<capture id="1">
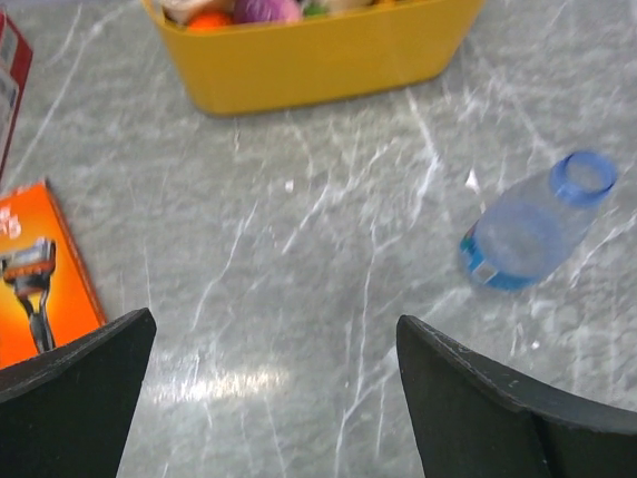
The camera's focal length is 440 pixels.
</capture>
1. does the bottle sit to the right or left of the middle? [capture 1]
right
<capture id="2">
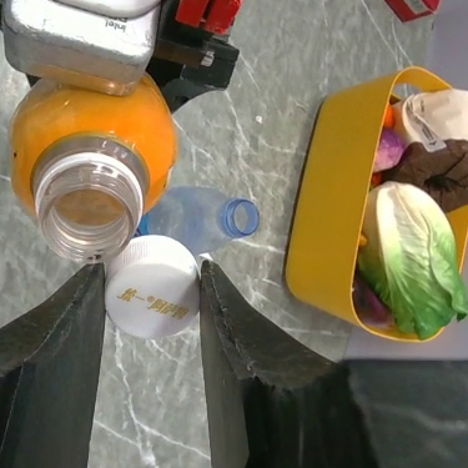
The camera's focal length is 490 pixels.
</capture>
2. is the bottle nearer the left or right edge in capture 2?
left
